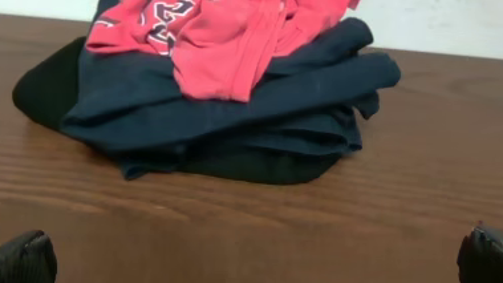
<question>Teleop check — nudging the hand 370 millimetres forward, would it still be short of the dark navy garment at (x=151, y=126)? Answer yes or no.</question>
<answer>no</answer>
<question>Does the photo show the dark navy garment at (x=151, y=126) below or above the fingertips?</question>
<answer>above</answer>
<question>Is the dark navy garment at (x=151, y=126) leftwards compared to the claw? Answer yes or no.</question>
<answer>yes</answer>
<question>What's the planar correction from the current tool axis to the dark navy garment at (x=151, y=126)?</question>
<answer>left by 81 millimetres and down by 89 millimetres</answer>
